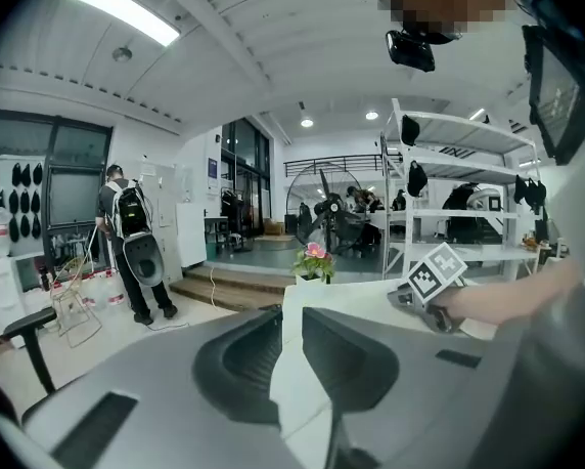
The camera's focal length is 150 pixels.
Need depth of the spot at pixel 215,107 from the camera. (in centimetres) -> 195.4
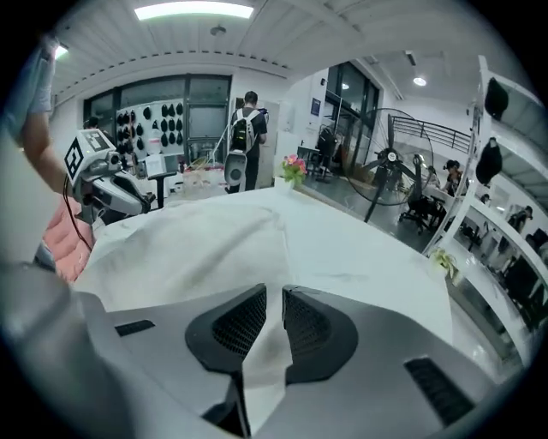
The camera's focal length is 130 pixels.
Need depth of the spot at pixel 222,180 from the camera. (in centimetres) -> 244.2
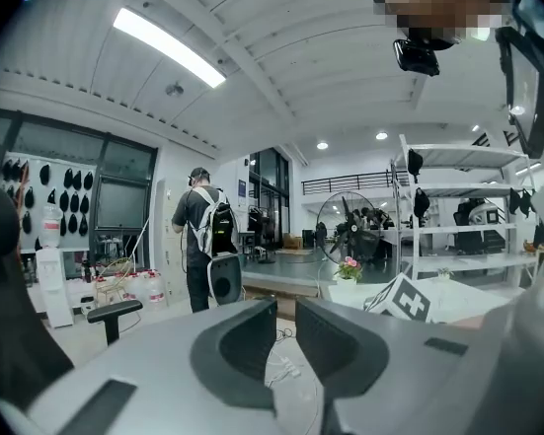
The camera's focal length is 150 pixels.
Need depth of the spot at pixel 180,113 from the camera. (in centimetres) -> 197.7
